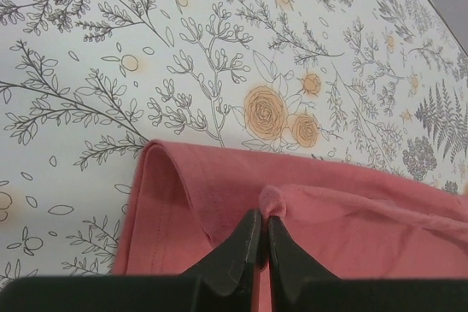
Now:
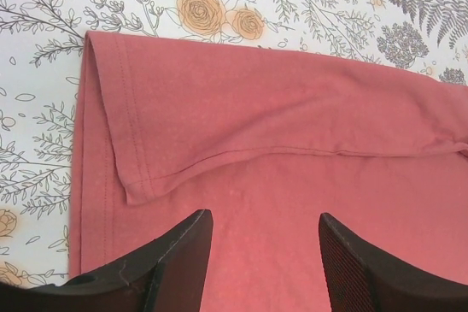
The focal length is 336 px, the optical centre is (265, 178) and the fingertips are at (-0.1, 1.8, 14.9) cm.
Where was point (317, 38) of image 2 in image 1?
[359, 148]
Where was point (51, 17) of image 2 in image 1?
[110, 107]
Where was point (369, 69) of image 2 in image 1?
[398, 182]
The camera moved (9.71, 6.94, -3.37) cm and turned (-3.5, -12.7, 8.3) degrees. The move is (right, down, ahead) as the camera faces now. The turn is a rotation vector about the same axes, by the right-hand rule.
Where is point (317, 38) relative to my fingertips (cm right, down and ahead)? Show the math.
Match in image 1: (359, 148)
Lens distortion: small
Corrected for the turn = (359, 148) rotated by (3.5, 12.7, -8.3) degrees = (439, 103)
Shift in x = 439 − 317 = 122 px
Pixels from centre = 439 − 265 = 174 px
Depth = (focal length × move right − pixels from centre × move ahead) / shift = (336 × 9.71 − 174 × (-3.37)) / 122 = (3262.56 − (-586.38)) / 122 = 3848.94 / 122 = 31.5 cm
Right of the camera = (x − centre x) × depth / focal length = (317 − 265) × 31.5 / 336 = 4.9 cm
Down from the camera = (y − centre y) × depth / focal length = (38 − 178) × 31.5 / 336 = -13.1 cm
Offset = (right, down, depth) − fingertips = (4.9, -13.1, 31.5) − (-0.1, 1.8, 14.9) = (5.0, -14.9, 16.6) cm
If I closed now, would that point be between the fingertips? no
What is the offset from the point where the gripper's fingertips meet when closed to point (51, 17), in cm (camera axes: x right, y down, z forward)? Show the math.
Match in image 1: (110, 107)
Lens distortion: small
Corrected for the turn = (110, 107) rotated by (3.5, 12.7, -8.3) degrees = (182, 108)
Shift in x = 182 − 51 = 131 px
Pixels from centre = 182 − 265 = -83 px
Depth = (focal length × move right − pixels from centre × move ahead) / shift = (336 × 9.71 − (-83) × (-3.37)) / 131 = (3262.56 − 279.71) / 131 = 2982.85 / 131 = 22.8 cm
Right of the camera ≈ -14.8 cm
Down from the camera ≈ -11.0 cm
Offset = (right, down, depth) − fingertips = (-14.8, -11.0, 22.8) − (-0.1, 1.8, 14.9) = (-14.7, -12.8, 7.9) cm
If I closed now, would that point be between the fingertips? no
